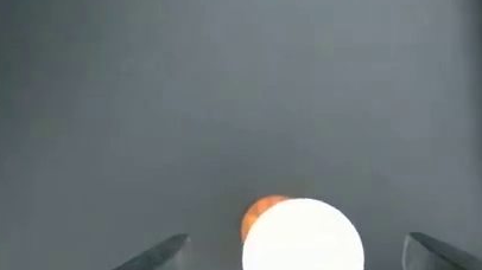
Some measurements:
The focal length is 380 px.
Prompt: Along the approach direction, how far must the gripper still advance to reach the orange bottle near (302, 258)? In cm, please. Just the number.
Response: 2.3

